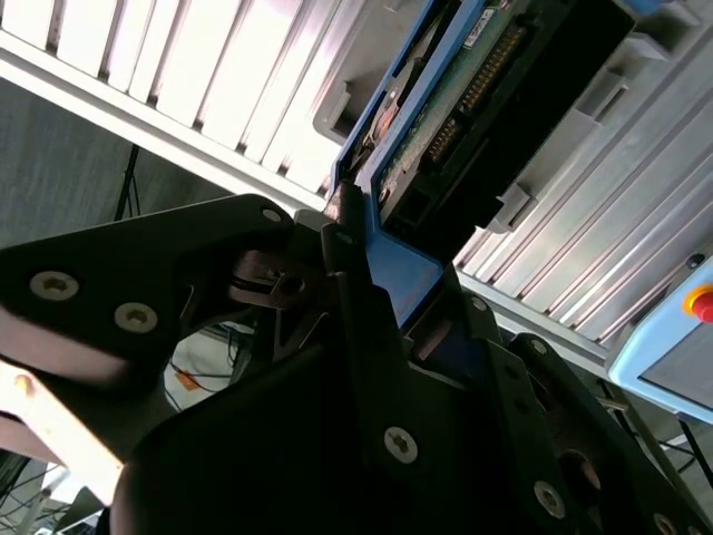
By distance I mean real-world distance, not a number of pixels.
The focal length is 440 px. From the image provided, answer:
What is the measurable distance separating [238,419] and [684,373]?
1.858 feet

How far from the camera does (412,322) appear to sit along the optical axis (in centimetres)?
14.2

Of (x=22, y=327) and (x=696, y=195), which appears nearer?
(x=22, y=327)

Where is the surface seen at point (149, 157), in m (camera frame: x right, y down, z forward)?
(-0.572, -0.296, 1.224)

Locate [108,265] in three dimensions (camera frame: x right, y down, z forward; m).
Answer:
(-0.044, 0.000, 0.078)

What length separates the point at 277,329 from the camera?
112mm

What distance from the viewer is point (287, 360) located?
0.082m

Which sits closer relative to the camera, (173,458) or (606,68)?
(173,458)

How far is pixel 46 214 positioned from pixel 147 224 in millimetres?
1540

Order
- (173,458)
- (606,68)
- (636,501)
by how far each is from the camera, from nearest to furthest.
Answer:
1. (173,458)
2. (636,501)
3. (606,68)

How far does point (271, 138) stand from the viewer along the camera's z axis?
380 mm

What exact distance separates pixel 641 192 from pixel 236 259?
42.3 centimetres

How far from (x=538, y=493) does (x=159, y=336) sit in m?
0.066

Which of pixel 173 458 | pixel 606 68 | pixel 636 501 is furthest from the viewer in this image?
pixel 606 68

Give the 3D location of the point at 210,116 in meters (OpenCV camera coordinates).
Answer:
(-0.122, -0.124, 0.369)

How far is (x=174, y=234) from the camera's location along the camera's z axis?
9.2cm

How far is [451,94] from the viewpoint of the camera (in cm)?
12.7

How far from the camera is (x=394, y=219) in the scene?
0.440ft

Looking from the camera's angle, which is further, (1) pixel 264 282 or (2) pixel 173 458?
(1) pixel 264 282

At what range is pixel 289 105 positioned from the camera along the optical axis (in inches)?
14.36

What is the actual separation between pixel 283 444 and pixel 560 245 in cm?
42.6

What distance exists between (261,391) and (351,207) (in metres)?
0.084

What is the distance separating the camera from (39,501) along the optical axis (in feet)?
6.058
